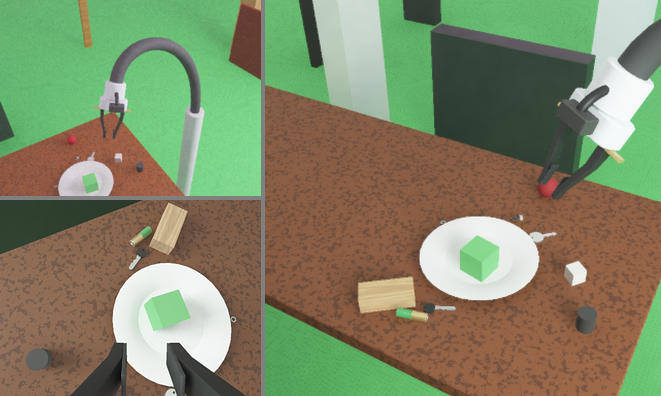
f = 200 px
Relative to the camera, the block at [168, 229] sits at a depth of 37.0 centimeters.
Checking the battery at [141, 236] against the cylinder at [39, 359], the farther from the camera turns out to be the battery.
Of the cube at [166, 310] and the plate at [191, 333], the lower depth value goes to the cube.
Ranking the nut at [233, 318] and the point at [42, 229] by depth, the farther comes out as the point at [42, 229].
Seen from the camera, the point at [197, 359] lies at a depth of 33.4 centimeters.
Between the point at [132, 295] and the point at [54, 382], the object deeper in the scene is the point at [132, 295].
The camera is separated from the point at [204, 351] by 34.0 centimeters.
